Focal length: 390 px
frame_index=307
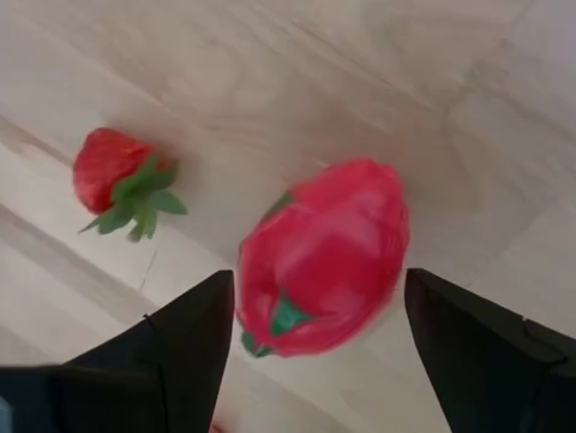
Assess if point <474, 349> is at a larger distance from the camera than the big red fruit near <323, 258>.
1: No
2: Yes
1
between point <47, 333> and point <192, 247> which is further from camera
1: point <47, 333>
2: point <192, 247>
1
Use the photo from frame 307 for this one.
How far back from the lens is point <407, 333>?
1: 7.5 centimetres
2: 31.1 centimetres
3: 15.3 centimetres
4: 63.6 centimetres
3
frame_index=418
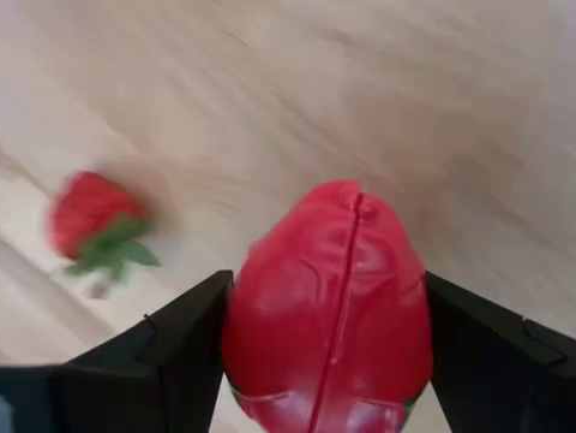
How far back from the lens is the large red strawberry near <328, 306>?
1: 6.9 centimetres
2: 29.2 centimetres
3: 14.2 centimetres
1
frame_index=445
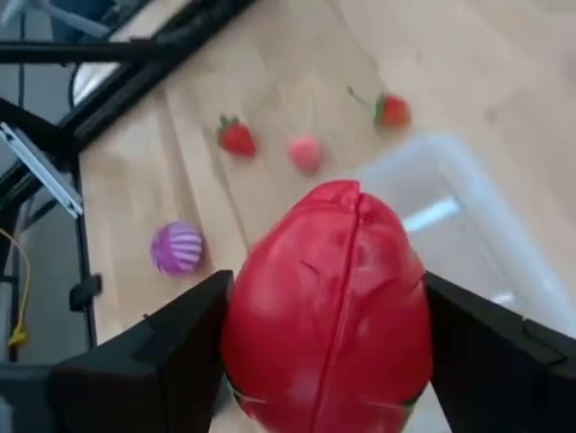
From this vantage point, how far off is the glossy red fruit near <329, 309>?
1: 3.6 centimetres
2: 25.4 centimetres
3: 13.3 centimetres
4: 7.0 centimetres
4
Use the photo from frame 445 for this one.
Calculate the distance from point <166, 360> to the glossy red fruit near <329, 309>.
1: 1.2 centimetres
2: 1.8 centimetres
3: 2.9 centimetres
3
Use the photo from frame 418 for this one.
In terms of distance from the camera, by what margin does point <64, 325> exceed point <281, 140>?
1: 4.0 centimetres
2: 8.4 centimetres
2
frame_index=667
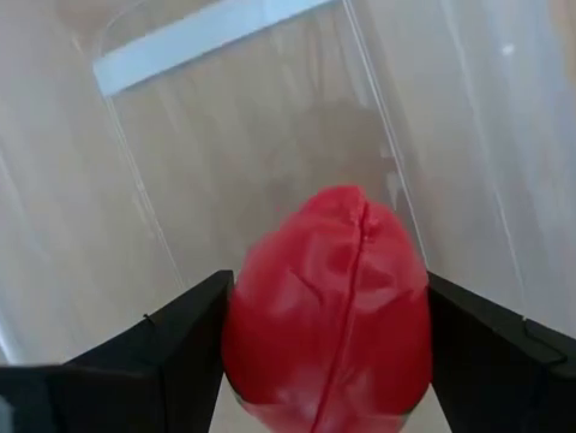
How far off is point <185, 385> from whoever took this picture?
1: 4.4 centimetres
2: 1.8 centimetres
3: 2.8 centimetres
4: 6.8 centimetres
4
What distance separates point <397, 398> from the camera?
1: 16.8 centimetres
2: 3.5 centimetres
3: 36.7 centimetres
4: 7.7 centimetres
4
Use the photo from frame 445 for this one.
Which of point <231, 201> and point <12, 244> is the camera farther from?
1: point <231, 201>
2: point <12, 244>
2
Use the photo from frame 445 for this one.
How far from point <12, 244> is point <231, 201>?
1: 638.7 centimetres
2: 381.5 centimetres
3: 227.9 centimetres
3
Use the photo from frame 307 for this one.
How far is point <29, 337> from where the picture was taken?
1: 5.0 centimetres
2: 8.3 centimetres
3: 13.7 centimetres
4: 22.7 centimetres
4
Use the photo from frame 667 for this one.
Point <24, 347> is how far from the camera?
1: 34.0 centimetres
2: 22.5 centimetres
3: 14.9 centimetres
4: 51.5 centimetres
3
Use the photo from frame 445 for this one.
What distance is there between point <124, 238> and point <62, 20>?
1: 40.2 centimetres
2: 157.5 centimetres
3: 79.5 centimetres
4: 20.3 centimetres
2
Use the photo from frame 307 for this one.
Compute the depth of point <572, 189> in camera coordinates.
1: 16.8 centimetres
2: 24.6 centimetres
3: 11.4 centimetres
3
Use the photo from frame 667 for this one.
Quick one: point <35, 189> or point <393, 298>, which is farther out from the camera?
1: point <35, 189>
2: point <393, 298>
1
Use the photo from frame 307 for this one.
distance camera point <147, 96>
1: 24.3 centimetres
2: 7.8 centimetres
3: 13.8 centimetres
3
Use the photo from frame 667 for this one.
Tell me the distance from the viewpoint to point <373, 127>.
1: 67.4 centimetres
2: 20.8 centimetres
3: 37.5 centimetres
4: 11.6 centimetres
4
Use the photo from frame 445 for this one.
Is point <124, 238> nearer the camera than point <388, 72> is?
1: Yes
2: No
2
